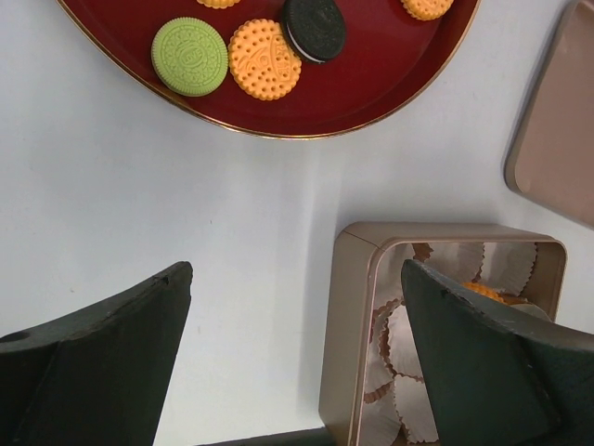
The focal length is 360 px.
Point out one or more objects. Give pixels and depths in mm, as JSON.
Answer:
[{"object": "tin", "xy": [351, 316], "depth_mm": 254}, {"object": "plate", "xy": [371, 84], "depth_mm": 263}]

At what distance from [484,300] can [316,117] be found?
18.4cm

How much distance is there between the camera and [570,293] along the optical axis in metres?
0.39

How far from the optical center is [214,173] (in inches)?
9.57

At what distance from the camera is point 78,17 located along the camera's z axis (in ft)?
0.60

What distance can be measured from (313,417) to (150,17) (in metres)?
0.32

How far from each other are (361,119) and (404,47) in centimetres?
7.0

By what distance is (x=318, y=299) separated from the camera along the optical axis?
287 mm

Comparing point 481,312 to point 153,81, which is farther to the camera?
point 153,81

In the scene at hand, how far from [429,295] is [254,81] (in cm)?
17.2

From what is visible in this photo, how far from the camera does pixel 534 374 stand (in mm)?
66

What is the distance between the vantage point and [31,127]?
0.20 m

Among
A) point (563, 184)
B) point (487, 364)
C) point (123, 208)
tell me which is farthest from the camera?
point (563, 184)

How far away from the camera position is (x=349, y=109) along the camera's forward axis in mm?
259

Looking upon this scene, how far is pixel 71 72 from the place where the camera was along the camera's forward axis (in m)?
0.21

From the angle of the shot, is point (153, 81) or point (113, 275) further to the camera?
point (113, 275)

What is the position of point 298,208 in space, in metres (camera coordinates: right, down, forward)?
(-0.001, -0.013, 0.268)

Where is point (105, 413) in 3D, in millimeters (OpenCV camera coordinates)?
(-46, 44, 84)
